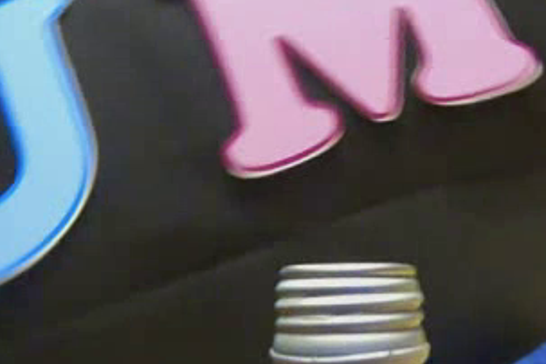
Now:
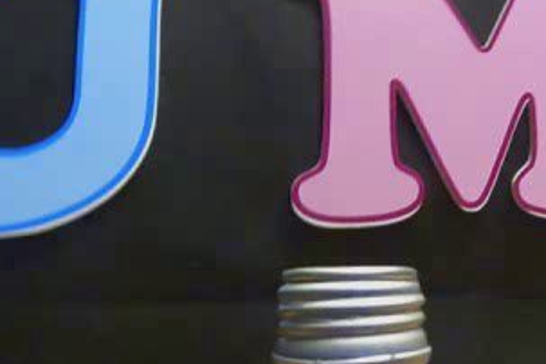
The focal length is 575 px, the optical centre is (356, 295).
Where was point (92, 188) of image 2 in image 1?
[62, 213]
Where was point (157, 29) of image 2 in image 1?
[66, 67]
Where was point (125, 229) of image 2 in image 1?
[101, 236]
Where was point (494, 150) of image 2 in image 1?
[389, 63]
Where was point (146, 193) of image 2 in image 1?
[107, 201]
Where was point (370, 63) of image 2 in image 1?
[251, 31]
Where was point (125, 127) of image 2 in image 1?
[69, 154]
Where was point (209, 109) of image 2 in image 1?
[132, 114]
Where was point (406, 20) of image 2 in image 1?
out of view
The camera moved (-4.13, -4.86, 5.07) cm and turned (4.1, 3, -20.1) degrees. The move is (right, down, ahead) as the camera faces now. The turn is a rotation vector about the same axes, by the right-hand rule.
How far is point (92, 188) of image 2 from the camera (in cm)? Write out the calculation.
Same point in image 1: (62, 213)
Lens distortion: too large to triangulate
Estimated depth ≈ 43.0 cm
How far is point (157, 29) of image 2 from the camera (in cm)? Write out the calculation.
Same point in image 1: (66, 67)
Lens distortion: too large to triangulate
Estimated depth ≈ 42.2 cm
